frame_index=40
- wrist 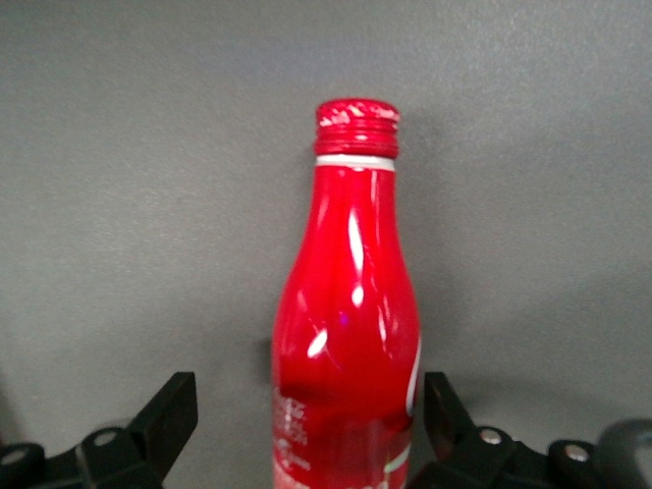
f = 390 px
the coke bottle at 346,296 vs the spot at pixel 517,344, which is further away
The spot at pixel 517,344 is deeper.
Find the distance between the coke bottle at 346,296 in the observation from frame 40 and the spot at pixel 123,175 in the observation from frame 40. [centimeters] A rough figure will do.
It comes to 12 cm.
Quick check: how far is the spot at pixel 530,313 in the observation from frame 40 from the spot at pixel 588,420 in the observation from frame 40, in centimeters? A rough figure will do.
Straight line: 5 cm.
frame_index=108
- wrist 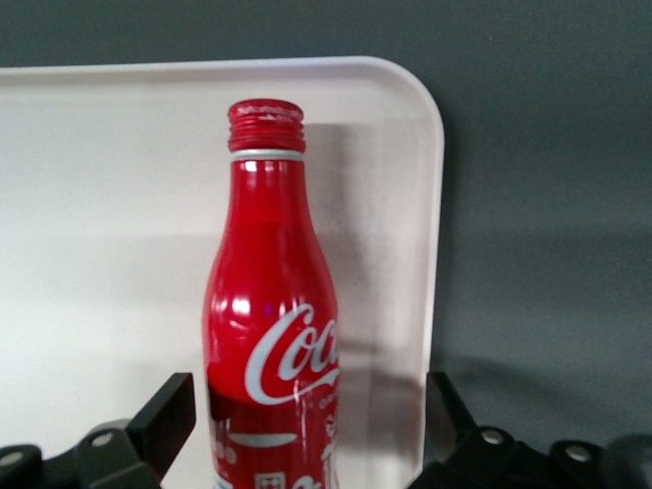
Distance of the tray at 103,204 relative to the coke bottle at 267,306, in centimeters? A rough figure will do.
13 cm
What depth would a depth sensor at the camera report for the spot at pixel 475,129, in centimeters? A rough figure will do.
It's 17 cm away.
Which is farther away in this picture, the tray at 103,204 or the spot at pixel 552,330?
It would be the tray at 103,204.
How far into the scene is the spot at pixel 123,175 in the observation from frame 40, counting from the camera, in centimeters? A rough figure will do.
Estimated at 17 cm.
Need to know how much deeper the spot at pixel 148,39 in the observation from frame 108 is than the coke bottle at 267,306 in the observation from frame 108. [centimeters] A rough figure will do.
The gap is 6 cm.
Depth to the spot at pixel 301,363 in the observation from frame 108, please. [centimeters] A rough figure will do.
About 13 cm from the camera.
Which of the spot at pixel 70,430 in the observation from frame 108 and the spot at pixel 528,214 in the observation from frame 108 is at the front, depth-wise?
That's the spot at pixel 528,214 in the observation from frame 108.
